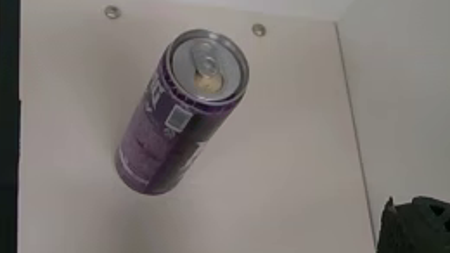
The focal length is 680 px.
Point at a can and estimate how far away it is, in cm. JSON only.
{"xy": [199, 80], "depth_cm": 42.0}
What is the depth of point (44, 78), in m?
0.556
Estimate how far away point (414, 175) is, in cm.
55.6
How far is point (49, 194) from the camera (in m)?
0.520
